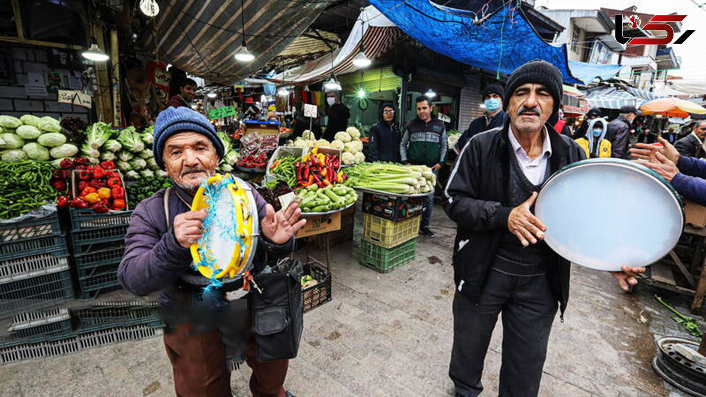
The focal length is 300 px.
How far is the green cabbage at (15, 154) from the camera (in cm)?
357.8
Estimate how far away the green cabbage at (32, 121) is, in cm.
381.4
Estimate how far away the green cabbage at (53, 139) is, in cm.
384.8
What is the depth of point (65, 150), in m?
3.883
